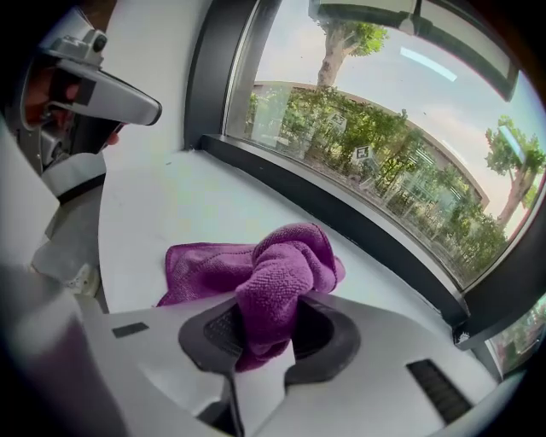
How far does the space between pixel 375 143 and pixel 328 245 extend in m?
0.23

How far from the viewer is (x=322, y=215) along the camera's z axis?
21.6 centimetres

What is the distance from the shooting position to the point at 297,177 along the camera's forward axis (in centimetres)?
21.8

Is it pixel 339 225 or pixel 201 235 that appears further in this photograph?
pixel 339 225

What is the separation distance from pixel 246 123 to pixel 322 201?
0.34m

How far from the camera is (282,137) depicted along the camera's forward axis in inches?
11.53

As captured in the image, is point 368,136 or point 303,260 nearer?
point 303,260

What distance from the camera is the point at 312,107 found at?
221 millimetres

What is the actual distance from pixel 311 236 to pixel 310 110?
0.953ft

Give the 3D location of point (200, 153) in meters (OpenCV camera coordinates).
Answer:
(-0.223, -0.211, 0.342)

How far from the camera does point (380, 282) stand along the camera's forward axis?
14.8 centimetres

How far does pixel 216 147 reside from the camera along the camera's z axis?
1.058ft

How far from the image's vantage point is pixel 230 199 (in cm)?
21.2

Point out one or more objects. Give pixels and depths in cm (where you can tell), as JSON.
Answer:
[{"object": "white sill", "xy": [171, 212], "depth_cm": 16.2}, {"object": "bunched purple cloth", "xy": [275, 271]}]

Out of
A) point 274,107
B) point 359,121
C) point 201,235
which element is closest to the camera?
point 201,235

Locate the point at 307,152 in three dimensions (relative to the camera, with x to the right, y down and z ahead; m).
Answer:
(0.083, -0.160, 0.272)

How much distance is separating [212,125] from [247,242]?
16.46 inches

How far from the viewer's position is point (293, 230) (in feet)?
0.36
